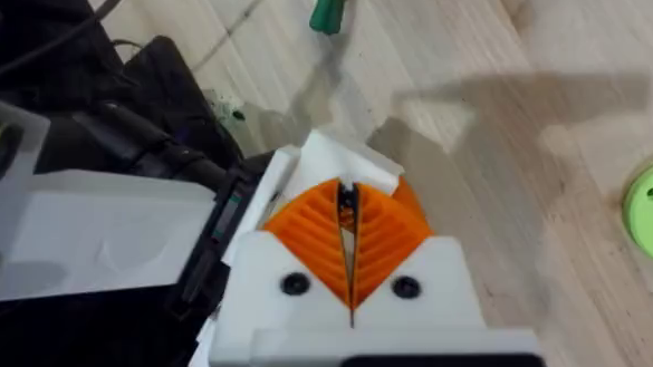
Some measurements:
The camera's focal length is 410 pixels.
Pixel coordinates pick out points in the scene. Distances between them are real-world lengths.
- If I drew a straight line from pixel (444, 19) to pixel (198, 297), how long would it be?
- 28.8 centimeters
- Tell me the distance between the camera and pixel (198, 297).
- 24.7 centimeters
- Of pixel (589, 253) and pixel (138, 267), which is a longer way from the camera?
- pixel (589, 253)
- How far from the camera would you say pixel (382, 186) is?
- 21.1 centimeters
- How far away does pixel (509, 69) sit from the point where this was shot?
- 33.3 centimeters
- Is the separation between pixel (444, 19) and the camera under 60 centimeters?
- yes
- Estimate depth: pixel (649, 296).
- 33.5 centimeters
